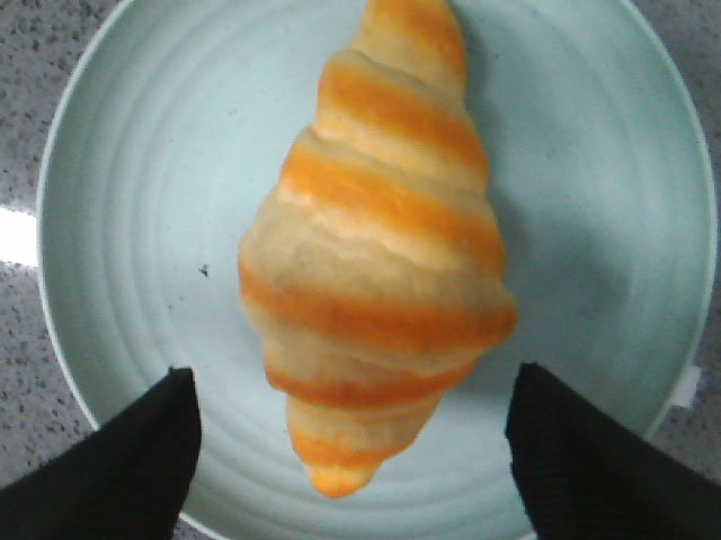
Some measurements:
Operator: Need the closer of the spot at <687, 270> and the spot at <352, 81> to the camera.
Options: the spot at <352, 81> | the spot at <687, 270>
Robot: the spot at <352, 81>
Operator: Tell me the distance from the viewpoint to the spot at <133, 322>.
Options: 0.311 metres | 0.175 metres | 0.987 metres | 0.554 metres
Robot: 0.175 metres
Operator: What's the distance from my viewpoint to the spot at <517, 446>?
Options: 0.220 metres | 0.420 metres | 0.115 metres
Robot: 0.115 metres
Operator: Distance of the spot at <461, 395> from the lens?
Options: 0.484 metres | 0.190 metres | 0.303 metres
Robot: 0.190 metres
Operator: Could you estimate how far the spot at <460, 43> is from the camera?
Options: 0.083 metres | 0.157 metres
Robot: 0.157 metres
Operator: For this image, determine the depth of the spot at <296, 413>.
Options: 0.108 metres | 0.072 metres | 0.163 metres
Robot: 0.163 metres
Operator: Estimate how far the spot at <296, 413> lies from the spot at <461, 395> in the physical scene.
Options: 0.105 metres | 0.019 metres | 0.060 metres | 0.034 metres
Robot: 0.060 metres
